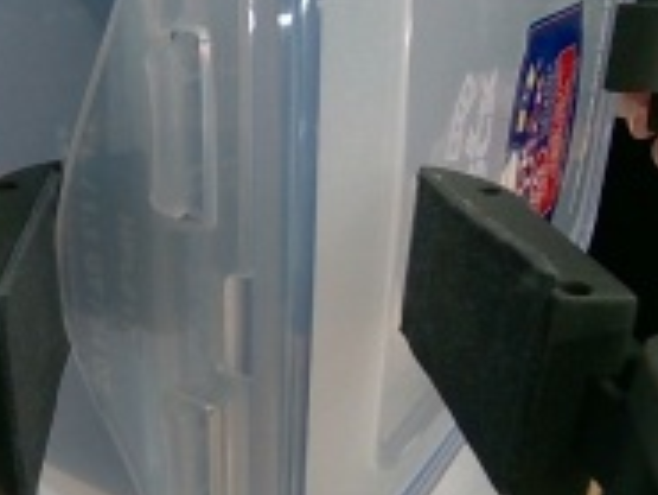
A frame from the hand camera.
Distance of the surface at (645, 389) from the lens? 7.5 cm
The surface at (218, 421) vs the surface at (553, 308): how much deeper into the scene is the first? 2.5 cm
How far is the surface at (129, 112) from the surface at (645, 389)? 6.6 cm
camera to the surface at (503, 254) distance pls 9.0 cm
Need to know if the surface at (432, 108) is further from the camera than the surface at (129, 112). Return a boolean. true
